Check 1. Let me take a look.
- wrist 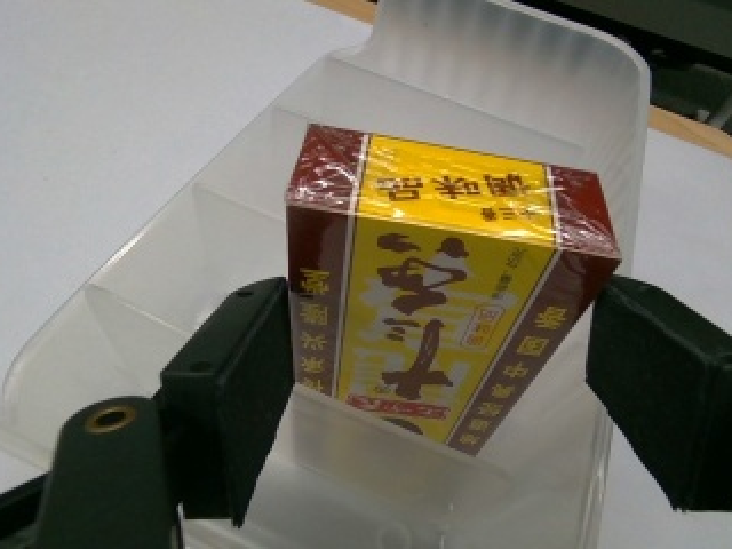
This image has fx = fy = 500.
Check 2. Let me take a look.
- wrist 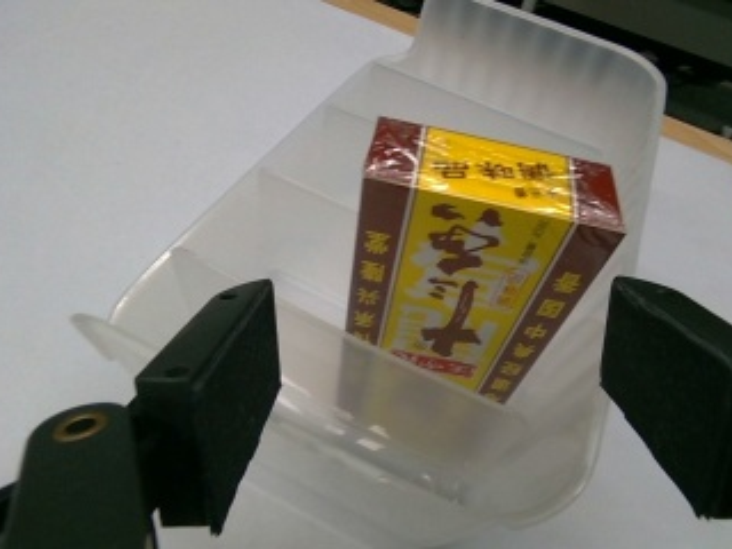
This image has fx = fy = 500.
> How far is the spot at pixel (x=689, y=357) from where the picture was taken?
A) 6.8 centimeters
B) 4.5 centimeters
A)
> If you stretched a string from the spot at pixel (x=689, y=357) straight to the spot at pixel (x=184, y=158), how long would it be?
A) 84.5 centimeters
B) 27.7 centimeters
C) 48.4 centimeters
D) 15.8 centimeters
B)
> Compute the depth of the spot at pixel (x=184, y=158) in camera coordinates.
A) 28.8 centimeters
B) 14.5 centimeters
A)
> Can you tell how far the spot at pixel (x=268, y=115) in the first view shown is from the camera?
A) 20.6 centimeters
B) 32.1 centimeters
A)
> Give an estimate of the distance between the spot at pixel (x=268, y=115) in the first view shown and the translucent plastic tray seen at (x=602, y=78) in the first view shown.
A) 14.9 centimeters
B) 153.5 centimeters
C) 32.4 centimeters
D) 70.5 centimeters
A)
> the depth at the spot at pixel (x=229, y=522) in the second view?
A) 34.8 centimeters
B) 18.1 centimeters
B)
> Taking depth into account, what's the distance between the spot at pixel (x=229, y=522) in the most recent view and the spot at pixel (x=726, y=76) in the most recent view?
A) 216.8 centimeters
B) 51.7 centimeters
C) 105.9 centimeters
A)
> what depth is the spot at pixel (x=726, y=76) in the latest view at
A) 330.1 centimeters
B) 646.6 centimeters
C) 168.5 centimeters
C)
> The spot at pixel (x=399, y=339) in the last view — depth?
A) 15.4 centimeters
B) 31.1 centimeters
A)
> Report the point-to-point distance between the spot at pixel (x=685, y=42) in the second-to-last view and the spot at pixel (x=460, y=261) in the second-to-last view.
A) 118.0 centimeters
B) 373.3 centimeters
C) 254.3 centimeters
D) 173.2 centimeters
D)
